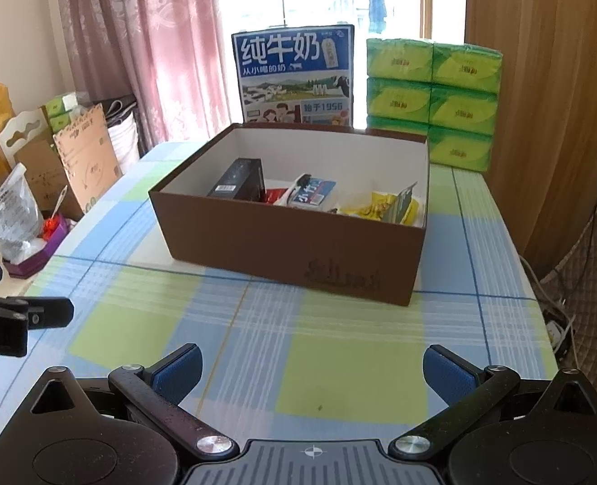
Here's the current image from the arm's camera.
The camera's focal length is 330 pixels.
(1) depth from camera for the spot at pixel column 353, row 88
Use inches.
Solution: Around 24.2 inches.
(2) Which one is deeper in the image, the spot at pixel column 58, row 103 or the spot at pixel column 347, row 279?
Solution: The spot at pixel column 58, row 103.
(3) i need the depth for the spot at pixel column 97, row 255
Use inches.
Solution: Around 20.2 inches.
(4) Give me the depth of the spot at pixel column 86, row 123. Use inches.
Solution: Around 46.0 inches.
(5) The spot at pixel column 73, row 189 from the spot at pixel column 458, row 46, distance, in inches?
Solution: Around 52.4 inches.
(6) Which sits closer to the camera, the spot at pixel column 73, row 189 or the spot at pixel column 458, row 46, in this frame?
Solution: The spot at pixel column 458, row 46.
